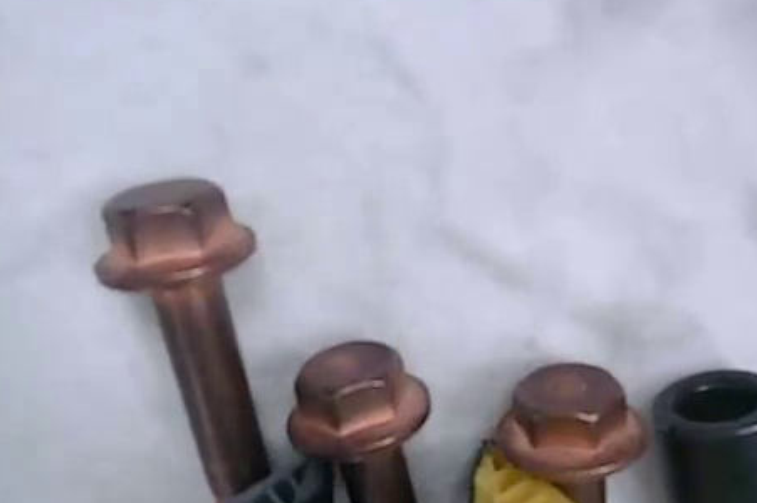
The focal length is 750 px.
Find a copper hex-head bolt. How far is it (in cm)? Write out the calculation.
Location: (571, 430)
Opposite edges: (517, 387), (627, 465)
Span in pixels = sqrt((627 - 517)^2 + (465 - 387)^2) = 135 px
Real span ≈ 1.8 cm
Distance from the camera = focal length * real span / span in pixels = 750 * 1.8 / 135 = 10.0 cm
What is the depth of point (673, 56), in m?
0.100
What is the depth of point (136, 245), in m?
0.097
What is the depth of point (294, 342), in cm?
11.9
